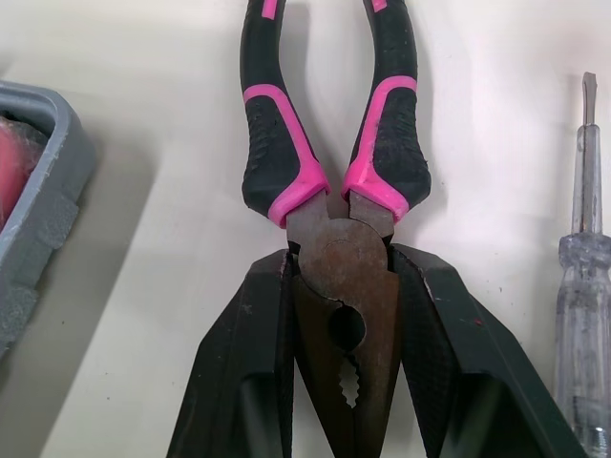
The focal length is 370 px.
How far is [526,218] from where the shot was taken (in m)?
0.11

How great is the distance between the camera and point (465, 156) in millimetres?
117

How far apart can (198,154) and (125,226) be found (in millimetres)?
31

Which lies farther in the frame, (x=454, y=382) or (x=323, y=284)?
(x=323, y=284)

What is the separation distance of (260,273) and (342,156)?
2.18 inches

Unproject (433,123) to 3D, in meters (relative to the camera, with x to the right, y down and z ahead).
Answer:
(0.041, -0.034, 0.122)

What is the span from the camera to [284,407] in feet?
0.22

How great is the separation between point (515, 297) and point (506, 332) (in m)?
0.04

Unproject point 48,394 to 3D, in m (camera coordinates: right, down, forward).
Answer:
(-0.065, 0.042, 0.093)

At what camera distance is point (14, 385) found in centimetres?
9.4

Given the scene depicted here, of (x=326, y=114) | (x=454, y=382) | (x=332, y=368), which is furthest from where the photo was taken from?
(x=326, y=114)

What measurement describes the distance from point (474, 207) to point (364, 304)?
0.05 m

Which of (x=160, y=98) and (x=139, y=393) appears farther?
(x=160, y=98)

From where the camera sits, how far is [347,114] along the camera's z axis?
0.12 metres

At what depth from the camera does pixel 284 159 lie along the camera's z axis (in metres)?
0.10

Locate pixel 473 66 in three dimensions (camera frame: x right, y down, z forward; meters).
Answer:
(0.057, -0.056, 0.129)

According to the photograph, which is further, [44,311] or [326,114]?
[326,114]

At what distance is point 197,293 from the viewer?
0.10 meters

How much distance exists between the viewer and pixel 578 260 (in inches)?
3.54

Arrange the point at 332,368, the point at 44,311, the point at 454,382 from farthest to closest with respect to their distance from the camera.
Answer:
the point at 44,311 → the point at 332,368 → the point at 454,382

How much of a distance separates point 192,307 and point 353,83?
90 mm

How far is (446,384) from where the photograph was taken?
6.0 cm

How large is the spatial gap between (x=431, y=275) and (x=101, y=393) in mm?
85
